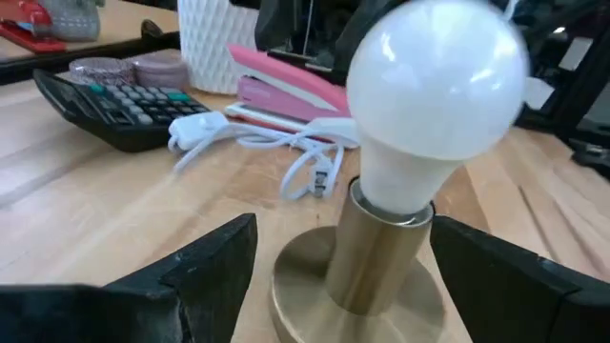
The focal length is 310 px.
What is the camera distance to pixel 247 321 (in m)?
0.160

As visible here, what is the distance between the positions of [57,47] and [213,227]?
0.451 meters

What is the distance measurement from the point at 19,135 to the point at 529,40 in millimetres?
635

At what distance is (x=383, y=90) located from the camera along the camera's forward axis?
0.313 ft

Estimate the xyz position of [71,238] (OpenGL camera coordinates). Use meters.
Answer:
(-0.143, -0.039, -0.186)

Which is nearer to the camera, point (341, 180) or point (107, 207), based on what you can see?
point (107, 207)

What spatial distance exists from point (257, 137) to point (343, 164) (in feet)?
0.307

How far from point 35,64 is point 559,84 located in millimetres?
765

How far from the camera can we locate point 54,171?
0.236m

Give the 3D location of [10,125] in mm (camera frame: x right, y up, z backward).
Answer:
(-274, 46, -282)

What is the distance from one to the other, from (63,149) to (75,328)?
0.961 ft

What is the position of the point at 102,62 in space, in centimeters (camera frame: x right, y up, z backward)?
(-23.4, 12.8, -34.8)

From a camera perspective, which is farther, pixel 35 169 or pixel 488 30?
pixel 35 169

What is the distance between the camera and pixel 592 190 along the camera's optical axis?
1.155 feet

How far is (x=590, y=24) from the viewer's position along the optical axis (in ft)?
1.446

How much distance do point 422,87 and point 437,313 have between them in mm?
128

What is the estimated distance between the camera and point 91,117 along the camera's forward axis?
0.815 ft

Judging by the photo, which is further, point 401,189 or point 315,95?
point 315,95

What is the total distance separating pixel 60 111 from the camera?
22.8 centimetres

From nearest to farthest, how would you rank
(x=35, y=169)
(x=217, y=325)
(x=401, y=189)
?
(x=217, y=325)
(x=401, y=189)
(x=35, y=169)

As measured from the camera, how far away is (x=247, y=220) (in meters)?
0.098

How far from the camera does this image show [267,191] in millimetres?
256

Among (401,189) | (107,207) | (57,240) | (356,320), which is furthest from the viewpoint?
(107,207)
